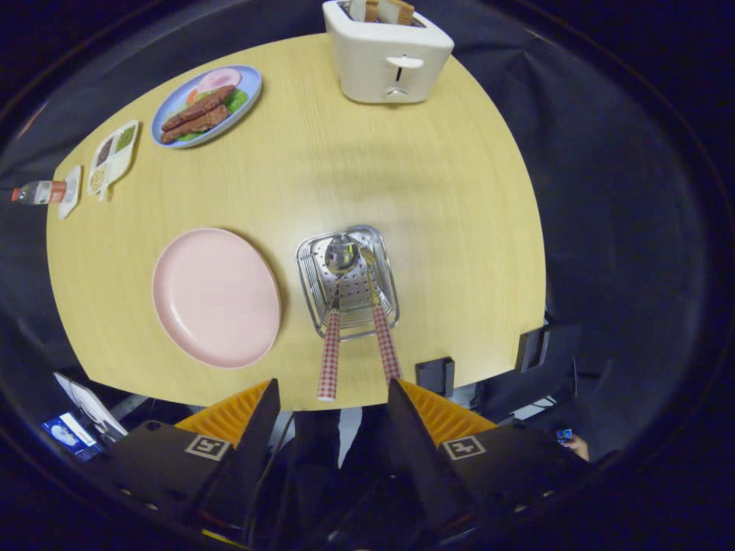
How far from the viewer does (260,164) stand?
26.7cm

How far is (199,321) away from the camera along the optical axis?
29.0cm

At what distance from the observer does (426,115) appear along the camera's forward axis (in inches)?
10.69

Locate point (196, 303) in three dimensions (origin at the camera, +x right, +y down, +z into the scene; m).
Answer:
(-0.240, 0.045, 0.286)

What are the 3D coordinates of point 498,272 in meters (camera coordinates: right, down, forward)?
(0.186, -0.006, 0.312)

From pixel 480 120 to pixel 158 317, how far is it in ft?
1.94

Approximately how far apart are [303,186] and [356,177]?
0.217ft

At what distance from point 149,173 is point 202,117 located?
0.14 m

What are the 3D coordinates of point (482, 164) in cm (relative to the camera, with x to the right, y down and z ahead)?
(16.8, -18.0, 28.8)

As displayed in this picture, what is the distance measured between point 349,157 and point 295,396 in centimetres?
40.0

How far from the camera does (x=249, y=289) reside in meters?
0.29

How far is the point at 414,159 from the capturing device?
282mm

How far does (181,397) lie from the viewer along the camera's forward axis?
31.4cm

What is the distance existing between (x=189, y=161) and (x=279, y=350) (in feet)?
1.15

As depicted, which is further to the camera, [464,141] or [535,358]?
[535,358]

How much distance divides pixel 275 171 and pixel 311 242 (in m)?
0.12

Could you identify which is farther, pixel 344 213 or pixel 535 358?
pixel 535 358

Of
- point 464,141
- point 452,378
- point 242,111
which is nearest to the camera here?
point 242,111

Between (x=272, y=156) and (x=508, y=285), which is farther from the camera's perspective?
(x=508, y=285)

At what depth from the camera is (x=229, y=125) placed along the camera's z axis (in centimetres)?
23.6

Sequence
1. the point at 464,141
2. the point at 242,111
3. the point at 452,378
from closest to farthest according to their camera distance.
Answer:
the point at 242,111 < the point at 464,141 < the point at 452,378

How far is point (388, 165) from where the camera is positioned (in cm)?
28.1

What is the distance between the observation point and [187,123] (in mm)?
210
